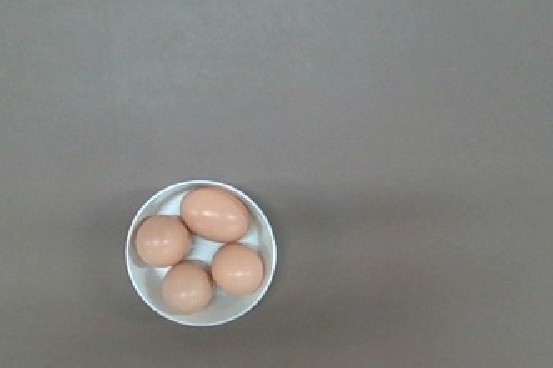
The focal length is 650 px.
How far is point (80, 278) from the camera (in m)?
0.56
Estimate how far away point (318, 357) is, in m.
0.58
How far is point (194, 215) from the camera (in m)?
0.51
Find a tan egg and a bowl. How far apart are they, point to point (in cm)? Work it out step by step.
Tan egg: at (215, 215), depth ≈ 51.0 cm
Bowl: at (227, 307), depth ≈ 53.0 cm
Offset in the image plane ≈ 7.4 cm
Depth offset = 53.0 - 51.0 = 2.0 cm
Distance = √(offset in the image plane² + depth offset²) = √(7.4² + 2.0²) = 7.7 cm
